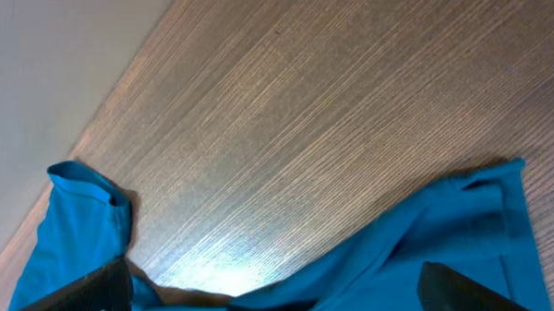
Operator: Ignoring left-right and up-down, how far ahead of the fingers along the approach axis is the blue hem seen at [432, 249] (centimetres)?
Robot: roughly 10.2 centimetres
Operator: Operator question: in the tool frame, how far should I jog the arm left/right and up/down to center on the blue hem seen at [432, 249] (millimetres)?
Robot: right 110 millimetres, down 76 millimetres
